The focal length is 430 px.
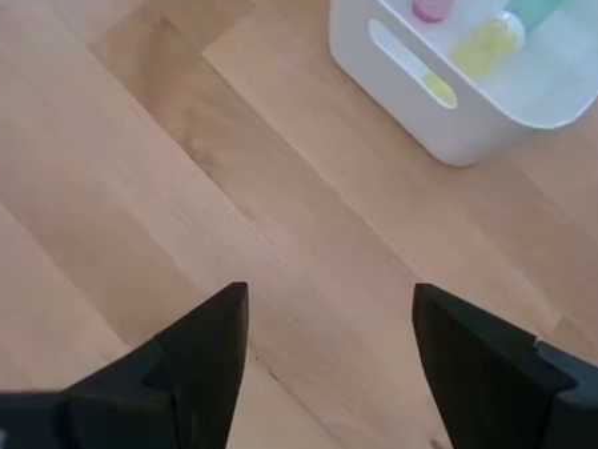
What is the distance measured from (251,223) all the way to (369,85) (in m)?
0.108

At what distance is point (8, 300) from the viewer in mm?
232

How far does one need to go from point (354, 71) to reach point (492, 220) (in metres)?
0.120

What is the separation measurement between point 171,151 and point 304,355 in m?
0.139

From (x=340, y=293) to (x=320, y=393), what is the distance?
0.054m

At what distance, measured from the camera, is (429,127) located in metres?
0.238

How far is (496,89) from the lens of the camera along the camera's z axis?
267 mm

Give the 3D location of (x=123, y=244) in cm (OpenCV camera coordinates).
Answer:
(-9.8, 1.1, 24.1)

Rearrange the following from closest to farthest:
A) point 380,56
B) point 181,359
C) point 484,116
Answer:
point 181,359
point 484,116
point 380,56

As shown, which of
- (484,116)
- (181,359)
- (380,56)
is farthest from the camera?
(380,56)

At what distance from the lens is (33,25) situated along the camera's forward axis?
26.8cm

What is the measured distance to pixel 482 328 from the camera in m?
0.079

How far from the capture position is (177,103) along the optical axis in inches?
10.27

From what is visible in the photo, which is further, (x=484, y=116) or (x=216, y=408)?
(x=484, y=116)

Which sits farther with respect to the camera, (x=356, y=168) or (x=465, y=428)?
(x=356, y=168)

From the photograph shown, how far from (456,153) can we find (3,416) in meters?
0.236

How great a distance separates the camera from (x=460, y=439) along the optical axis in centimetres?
8.5

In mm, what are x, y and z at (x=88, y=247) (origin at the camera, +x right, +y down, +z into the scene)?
(-117, 13, 240)

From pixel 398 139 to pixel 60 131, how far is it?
20.1 centimetres

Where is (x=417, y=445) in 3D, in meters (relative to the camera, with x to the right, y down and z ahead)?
(0.063, 0.117, 0.225)

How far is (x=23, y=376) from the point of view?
22.4 cm

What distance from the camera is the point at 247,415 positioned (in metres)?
0.225

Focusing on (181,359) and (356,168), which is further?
(356,168)
